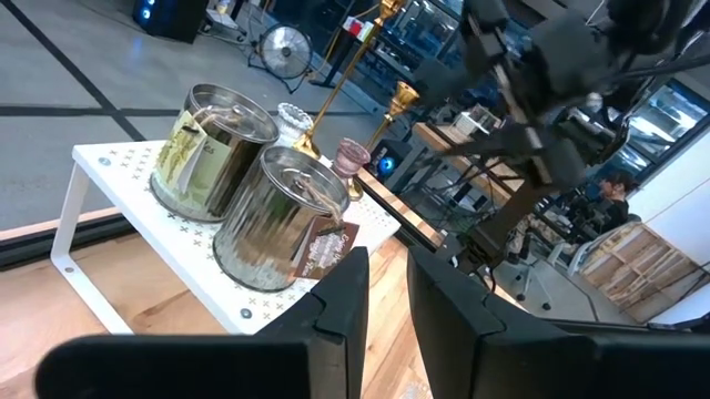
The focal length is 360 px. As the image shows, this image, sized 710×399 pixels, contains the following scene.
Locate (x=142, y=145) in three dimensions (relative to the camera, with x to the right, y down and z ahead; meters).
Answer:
(-0.196, -0.053, 0.325)

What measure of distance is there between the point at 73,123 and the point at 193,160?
7.405 feet

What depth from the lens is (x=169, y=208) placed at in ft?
0.956

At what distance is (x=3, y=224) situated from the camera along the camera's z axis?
4.289 feet

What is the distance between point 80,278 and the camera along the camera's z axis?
358mm

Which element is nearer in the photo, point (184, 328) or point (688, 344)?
point (688, 344)

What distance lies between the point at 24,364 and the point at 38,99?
2326mm

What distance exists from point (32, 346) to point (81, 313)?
44mm

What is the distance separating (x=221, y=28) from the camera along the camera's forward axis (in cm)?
468.8

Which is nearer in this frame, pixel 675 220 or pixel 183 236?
pixel 183 236

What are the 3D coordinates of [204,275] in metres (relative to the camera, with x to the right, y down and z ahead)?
(-0.113, 0.053, 0.264)

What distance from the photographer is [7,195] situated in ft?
4.614

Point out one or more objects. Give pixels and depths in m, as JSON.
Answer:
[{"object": "shelf", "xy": [111, 176], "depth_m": 0.282}]

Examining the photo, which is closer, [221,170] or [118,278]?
[221,170]

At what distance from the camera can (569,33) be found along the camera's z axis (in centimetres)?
29.8

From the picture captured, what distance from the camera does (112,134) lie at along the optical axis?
6.846ft

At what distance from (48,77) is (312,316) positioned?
2891mm

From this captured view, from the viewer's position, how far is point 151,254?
43.0cm
